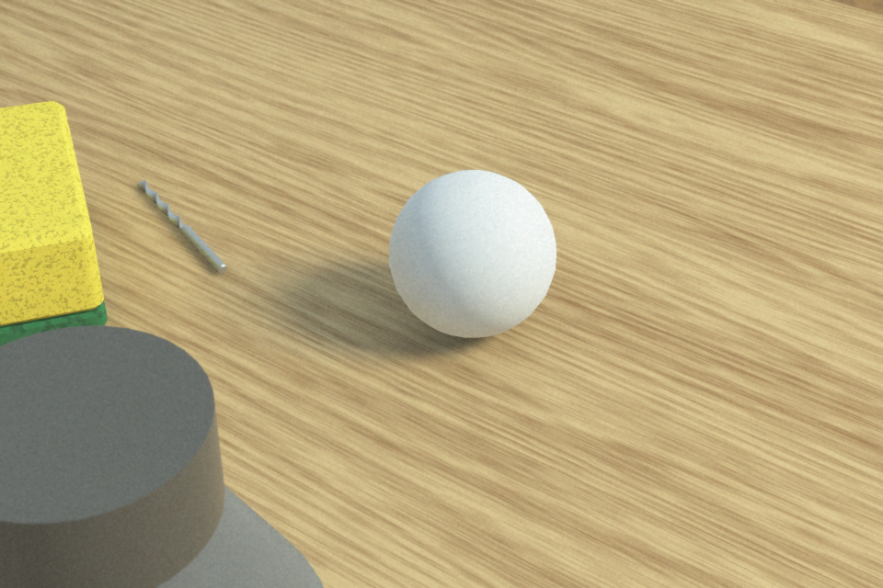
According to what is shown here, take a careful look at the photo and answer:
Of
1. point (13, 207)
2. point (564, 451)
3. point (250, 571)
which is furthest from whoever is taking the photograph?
point (13, 207)

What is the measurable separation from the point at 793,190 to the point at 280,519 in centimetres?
19.9

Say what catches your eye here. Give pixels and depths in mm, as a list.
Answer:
- ball [472, 254]: 321 mm

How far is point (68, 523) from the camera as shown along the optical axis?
127 mm

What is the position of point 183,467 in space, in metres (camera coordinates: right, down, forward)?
(-0.026, 0.017, 0.133)

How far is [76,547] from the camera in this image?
5.08 inches

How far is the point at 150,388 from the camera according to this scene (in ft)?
0.47

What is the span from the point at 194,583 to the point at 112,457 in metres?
0.02

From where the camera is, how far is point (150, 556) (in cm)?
13.4

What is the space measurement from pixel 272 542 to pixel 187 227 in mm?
233

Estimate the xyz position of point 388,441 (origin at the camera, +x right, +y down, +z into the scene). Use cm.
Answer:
(-1.3, 3.5, 31.8)

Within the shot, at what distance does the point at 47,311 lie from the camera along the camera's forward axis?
1.118ft

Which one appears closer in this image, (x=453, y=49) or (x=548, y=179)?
(x=548, y=179)

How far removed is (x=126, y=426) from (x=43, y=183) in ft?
0.74

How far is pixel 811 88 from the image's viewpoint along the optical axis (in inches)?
18.13

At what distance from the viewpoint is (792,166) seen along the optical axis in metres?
0.42

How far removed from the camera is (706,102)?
0.45m

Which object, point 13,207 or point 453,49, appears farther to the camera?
point 453,49
